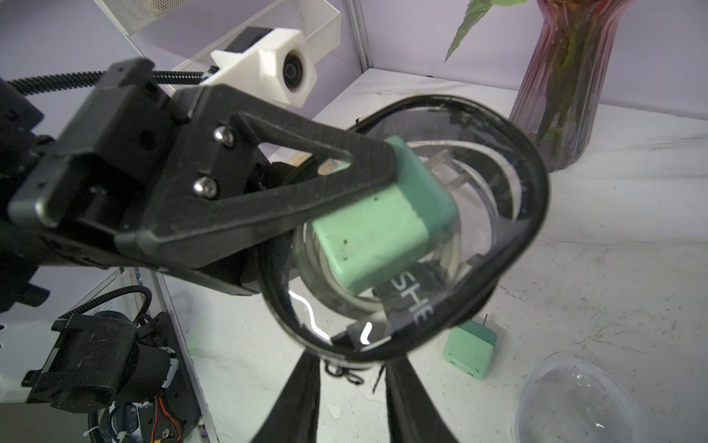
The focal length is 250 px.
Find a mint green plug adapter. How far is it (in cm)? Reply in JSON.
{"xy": [377, 236], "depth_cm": 8.0}
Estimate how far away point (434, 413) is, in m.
0.06
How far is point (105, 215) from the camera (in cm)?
7.6
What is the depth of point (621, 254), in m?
0.28
